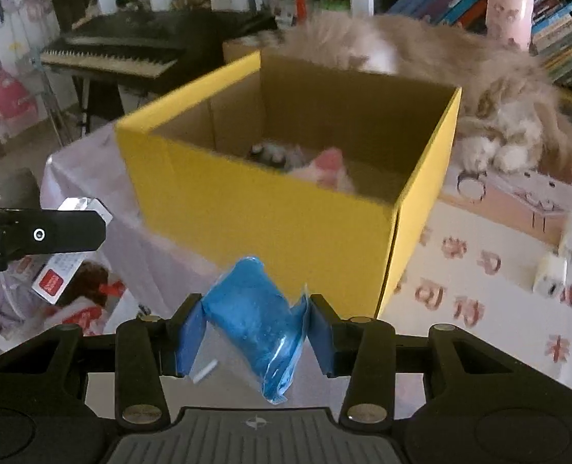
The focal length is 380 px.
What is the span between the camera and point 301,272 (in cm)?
26.5

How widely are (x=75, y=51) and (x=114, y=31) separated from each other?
0.14 m

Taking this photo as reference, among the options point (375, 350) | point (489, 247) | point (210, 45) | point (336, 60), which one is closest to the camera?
point (375, 350)

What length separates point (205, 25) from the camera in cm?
85.2

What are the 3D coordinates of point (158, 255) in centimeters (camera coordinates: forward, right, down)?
(36.1, -12.4, 2.4)

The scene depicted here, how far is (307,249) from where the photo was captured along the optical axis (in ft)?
0.81

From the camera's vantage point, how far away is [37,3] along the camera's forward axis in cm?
179.9

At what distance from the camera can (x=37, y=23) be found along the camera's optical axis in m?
1.88

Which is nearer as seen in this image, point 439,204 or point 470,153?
point 439,204

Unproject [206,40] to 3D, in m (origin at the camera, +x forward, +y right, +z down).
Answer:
(0.776, -0.173, -0.432)

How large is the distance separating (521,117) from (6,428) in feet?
1.80

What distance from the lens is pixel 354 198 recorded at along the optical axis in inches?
7.88

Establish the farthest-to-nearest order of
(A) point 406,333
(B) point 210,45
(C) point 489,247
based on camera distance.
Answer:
(B) point 210,45 > (C) point 489,247 > (A) point 406,333

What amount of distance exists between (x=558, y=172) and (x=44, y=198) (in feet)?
2.56

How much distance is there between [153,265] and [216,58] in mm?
539

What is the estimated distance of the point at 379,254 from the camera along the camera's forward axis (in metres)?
0.22

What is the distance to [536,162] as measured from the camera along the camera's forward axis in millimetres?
421

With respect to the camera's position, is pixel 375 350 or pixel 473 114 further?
pixel 473 114

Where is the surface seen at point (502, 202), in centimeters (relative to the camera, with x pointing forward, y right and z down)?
(37.7, 24.2, -2.9)

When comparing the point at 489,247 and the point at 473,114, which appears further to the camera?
the point at 473,114

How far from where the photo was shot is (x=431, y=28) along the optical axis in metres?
0.51

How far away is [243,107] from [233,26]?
51.5 cm
